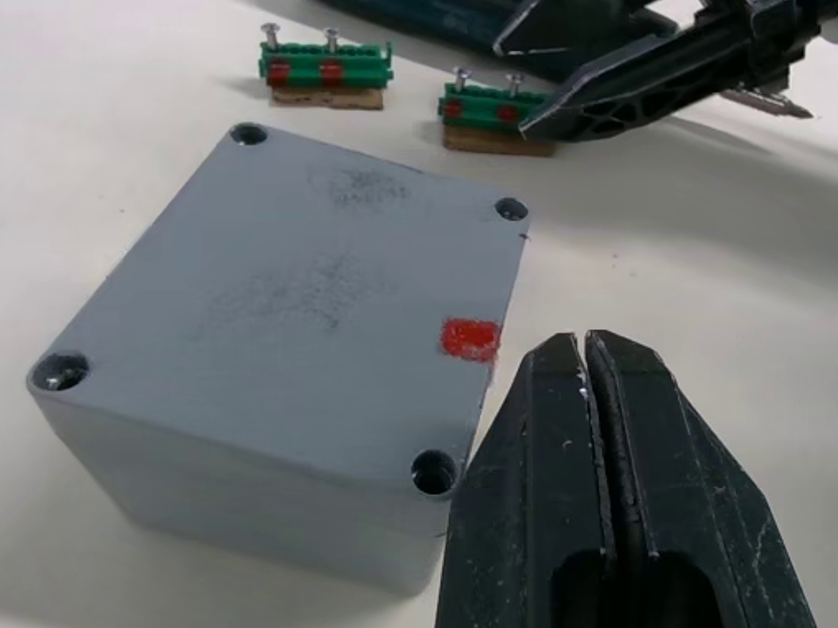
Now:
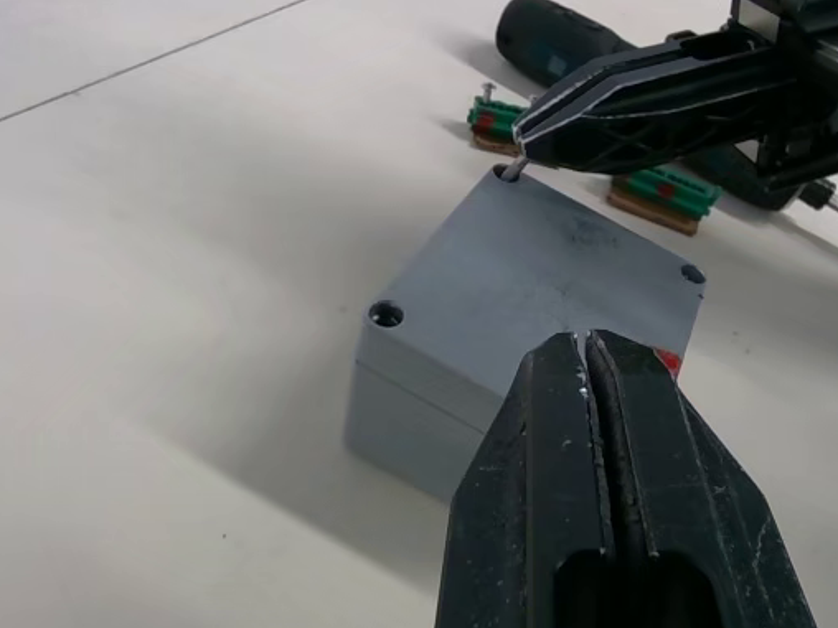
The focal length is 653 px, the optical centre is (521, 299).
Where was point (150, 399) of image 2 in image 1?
out of view
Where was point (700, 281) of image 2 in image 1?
[522, 215]
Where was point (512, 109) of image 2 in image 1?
[308, 50]
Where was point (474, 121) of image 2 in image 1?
[266, 73]
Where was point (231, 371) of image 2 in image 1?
out of view
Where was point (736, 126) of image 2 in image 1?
moved
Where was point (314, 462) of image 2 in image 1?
[87, 555]
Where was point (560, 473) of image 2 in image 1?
on the gripper
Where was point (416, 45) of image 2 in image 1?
out of view
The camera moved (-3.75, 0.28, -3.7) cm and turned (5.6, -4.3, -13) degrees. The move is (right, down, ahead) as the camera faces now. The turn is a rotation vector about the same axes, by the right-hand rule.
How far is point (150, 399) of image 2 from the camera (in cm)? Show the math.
In image 1: out of view, so can't triangulate
Depth ≈ 17.4 cm
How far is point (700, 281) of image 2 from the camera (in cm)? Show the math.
In image 1: (522, 215)
Lens distortion: small
Without the rotation = (522, 215) rotated by (-5.6, 4.3, 13) degrees = (582, 286)
Disparity in x = 582 − 700 = -118 px
Pixels from centre = 582 − 521 = 61 px
Depth = (focal length × move right − pixels from centre × move ahead) / disparity = (653 × (-3.75) − 61 × (-3.7)) / (-118) = (-2448.75 − (-225.7)) / (-118) = -2223.05 / (-118) = 18.8 cm
